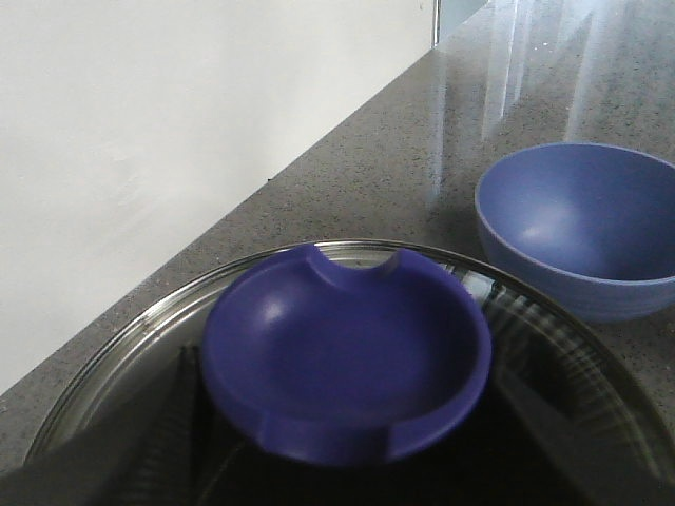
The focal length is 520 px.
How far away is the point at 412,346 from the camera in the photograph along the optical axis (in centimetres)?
10.4

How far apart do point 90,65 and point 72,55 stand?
1.3 centimetres

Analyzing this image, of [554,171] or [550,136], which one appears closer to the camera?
[554,171]

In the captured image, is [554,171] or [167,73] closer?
[167,73]

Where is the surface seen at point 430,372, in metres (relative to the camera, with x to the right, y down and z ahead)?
(0.018, 0.027, 0.099)

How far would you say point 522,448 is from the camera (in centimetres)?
8.1

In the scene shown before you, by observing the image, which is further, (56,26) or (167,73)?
(167,73)

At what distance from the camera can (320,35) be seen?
0.507 m

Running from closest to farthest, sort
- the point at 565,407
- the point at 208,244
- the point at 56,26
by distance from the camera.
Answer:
the point at 565,407 < the point at 56,26 < the point at 208,244

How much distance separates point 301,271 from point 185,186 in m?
0.335

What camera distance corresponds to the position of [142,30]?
1.141 feet

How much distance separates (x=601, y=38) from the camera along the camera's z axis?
0.702m

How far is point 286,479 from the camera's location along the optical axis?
0.102 m

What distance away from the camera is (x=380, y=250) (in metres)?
0.198

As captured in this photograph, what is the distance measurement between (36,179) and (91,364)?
8.05 inches

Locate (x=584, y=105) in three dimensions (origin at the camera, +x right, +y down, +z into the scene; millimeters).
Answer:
(268, -137, 570)

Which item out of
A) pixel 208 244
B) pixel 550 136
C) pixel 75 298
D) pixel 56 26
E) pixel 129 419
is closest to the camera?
pixel 129 419

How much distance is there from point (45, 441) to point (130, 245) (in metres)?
0.264

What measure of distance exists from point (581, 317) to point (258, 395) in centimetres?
29.6

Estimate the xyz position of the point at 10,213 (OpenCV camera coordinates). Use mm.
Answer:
(-195, -11, 313)

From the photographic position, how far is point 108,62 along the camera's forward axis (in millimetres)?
335

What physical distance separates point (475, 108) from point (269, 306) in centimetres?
53.0

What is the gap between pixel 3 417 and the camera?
33.3cm
